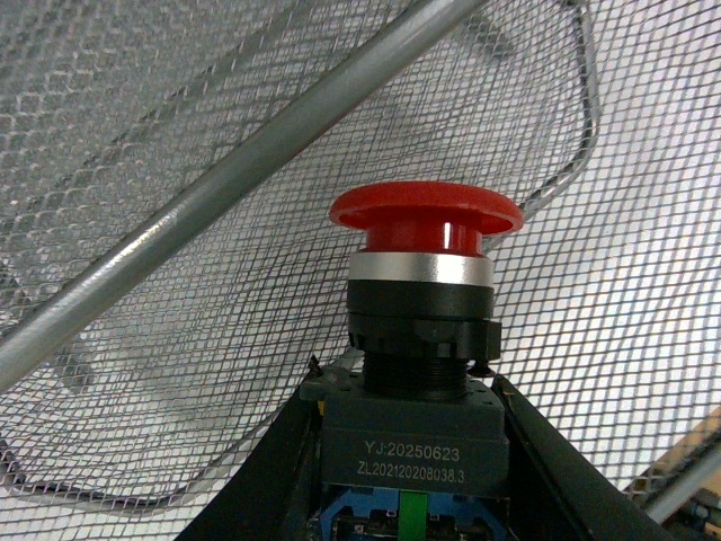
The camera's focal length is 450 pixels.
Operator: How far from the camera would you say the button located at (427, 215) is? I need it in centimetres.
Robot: Close to 7.8 cm.
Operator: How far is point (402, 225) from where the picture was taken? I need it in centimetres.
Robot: It's about 8.1 cm away.
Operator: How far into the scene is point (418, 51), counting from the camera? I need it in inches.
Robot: The depth is 3.3 in.
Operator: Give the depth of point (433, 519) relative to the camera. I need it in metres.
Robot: About 0.075 m from the camera.
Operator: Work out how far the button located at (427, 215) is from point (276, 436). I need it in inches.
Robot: roughly 1.8 in
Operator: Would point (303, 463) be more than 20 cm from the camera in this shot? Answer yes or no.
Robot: No.
